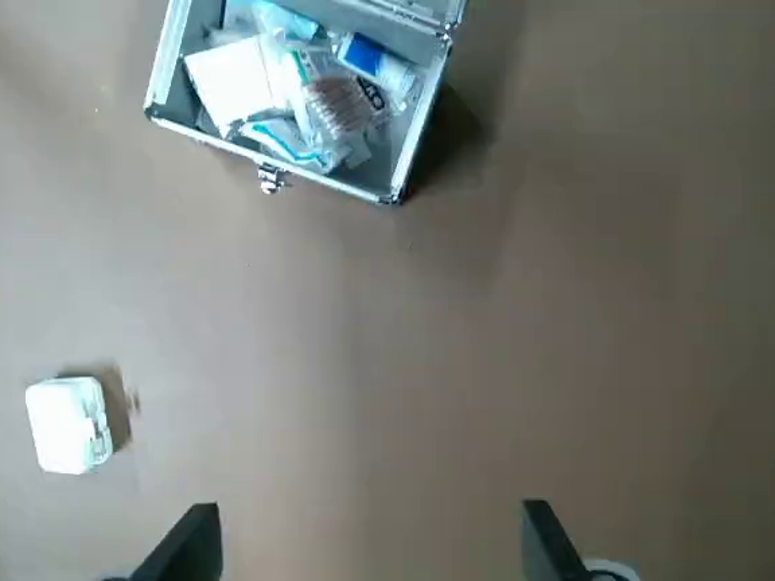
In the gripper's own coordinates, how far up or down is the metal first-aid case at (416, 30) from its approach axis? Up: 28.2cm
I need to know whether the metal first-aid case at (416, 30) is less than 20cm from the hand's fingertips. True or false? False
